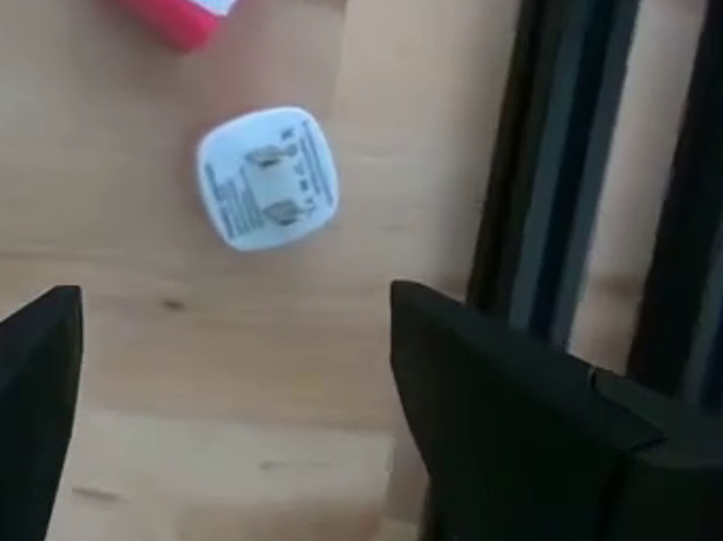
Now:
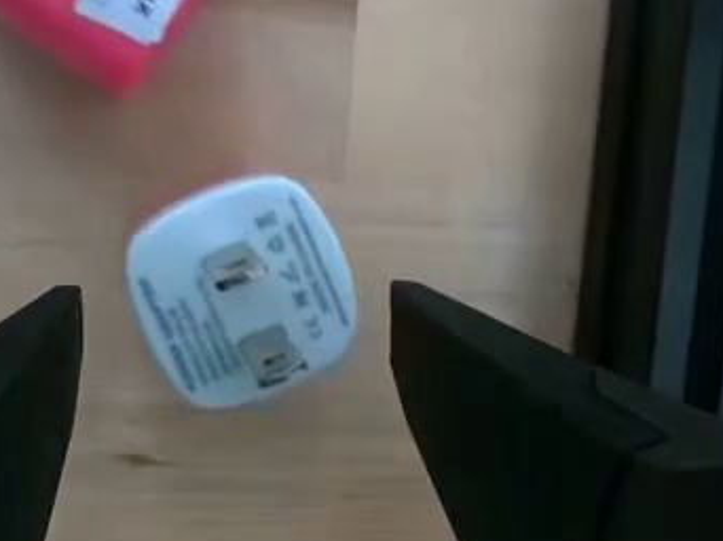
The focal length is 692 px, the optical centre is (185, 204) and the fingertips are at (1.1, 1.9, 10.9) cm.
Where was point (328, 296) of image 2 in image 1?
[320, 185]
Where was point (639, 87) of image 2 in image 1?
[531, 68]
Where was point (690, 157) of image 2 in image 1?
[555, 118]
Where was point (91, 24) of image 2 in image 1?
[184, 1]
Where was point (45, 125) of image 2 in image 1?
[129, 67]
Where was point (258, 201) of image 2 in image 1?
[284, 121]
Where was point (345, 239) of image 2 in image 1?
[334, 150]
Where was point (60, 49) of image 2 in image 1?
[159, 17]
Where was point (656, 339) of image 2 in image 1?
[522, 241]
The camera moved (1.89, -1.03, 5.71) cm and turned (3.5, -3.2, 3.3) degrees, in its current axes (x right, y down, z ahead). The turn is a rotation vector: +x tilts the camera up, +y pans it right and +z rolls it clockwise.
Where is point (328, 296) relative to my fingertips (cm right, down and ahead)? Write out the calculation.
In image 1: (320, 185)
Lens distortion: small
Without the rotation = (320, 185) rotated by (-3.5, 3.2, -3.3) degrees = (360, 218)
Shift in y = 218 - 296 = -78 px
Pixels from centre = 218 - 204 = 14 px
Depth = (focal length · move down - pixels from centre · move ahead) / shift = (692 · (-1.03) - 14 · 5.71) / (-78) = (-712.76 - 79.94) / (-78) = -792.7 / (-78) = 10.2 cm
Right of the camera = (x - centre x) · depth / focal length = (328 - 185) · 10.2 / 692 = 2.1 cm
Down from the camera = (y - centre y) · depth / focal length = (296 - 204) · 10.2 / 692 = 1.4 cm
Offset = (right, down, depth) - fingertips = (2.1, 1.4, 10.2) - (1.1, 1.9, 10.9) = (1.0, -0.5, -0.7) cm
Between the fingers? yes
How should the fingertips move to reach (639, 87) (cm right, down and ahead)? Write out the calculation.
In image 1: (531, 68)
Lens distortion: small
Without the rotation = (531, 68) rotated by (-3.5, 3.2, -3.3) degrees = (569, 87)
Shift in x = 569 - 639 = -70 px
Pixels from centre = 569 - 185 = 384 px
Depth = (focal length · move right - pixels from centre · move ahead) / shift = (692 · 1.89 - 384 · 5.71) / (-70) = (1307.88 - 2192.64) / (-70) = -884.76 / (-70) = 12.6 cm
Right of the camera ≈ 8.4 cm
Down from the camera ≈ -2.2 cm
Offset = (right, down, depth) - fingertips = (8.4, -2.2, 12.6) - (1.1, 1.9, 10.9) = (7.3, -4.1, 1.7) cm
Between the fingers? no
